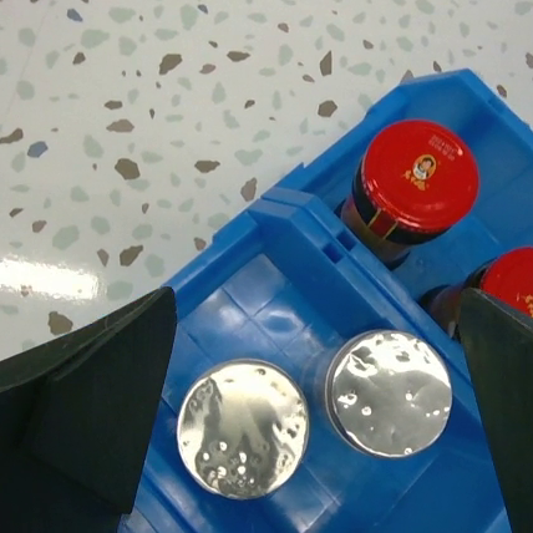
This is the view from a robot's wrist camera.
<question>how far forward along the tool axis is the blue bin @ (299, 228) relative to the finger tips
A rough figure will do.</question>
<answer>Around 10 cm to go.</answer>
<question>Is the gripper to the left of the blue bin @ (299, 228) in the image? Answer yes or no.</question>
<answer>no</answer>
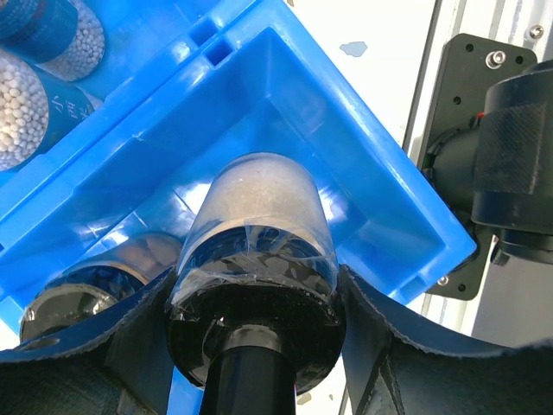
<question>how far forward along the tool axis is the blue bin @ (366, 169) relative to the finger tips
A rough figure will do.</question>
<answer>Around 6 cm to go.</answer>
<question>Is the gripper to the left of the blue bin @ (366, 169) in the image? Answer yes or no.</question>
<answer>yes</answer>
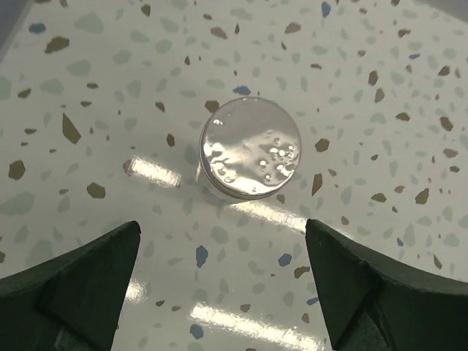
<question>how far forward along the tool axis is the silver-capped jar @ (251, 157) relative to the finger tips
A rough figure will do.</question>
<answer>Around 3 cm to go.</answer>
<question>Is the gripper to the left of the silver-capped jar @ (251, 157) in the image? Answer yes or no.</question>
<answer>yes</answer>
